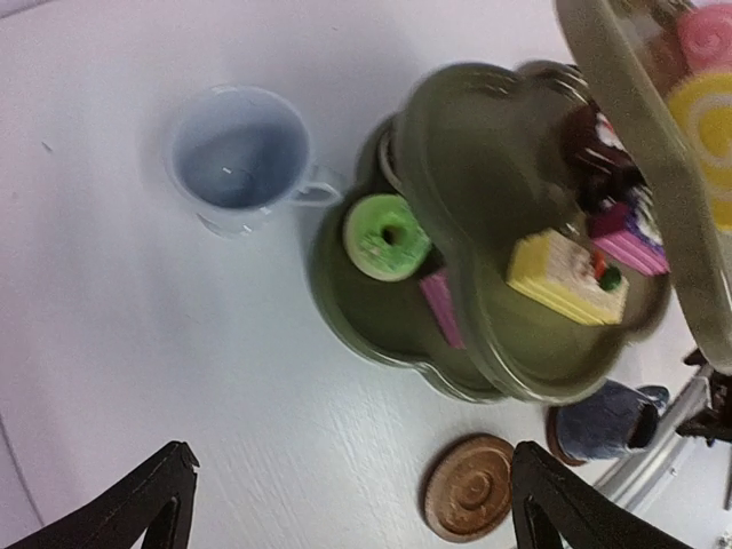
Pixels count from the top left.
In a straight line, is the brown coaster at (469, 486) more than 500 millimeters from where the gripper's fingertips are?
no
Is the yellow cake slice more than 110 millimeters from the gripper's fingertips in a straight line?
yes
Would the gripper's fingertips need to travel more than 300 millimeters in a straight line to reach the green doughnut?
no
